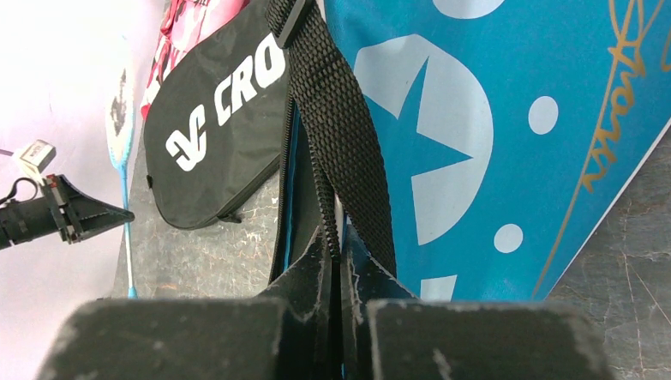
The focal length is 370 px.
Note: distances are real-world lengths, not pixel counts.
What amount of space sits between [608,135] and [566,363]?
0.727 feet

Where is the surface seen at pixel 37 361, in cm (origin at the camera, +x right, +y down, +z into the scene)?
(-63.6, 36.6, 79.6)

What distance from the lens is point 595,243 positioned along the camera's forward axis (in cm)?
21.5

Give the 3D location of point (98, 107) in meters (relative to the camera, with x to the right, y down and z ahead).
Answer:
(-0.497, -0.173, 0.782)

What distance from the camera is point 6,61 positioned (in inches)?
26.54

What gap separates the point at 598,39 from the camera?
0.195m

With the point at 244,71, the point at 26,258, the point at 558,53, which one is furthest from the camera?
the point at 26,258

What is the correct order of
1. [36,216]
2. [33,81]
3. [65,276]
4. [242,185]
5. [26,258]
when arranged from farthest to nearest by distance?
[65,276] > [26,258] > [33,81] > [36,216] > [242,185]

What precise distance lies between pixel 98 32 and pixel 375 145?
86.6cm

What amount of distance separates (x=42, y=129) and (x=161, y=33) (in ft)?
1.007

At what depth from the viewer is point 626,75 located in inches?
7.70

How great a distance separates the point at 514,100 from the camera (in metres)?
0.202

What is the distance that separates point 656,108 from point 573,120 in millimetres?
41

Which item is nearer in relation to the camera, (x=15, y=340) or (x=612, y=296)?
(x=612, y=296)

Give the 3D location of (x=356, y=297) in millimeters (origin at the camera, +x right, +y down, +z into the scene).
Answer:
(5, 23, 78)

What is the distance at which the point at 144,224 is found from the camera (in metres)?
0.708

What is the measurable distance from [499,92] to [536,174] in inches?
2.05

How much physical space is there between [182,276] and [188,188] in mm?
147

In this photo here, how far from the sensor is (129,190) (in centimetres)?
78.5

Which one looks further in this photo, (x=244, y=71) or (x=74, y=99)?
(x=74, y=99)

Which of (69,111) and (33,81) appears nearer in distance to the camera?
(33,81)

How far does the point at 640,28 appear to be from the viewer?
19.0cm

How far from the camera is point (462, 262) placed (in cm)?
21.4
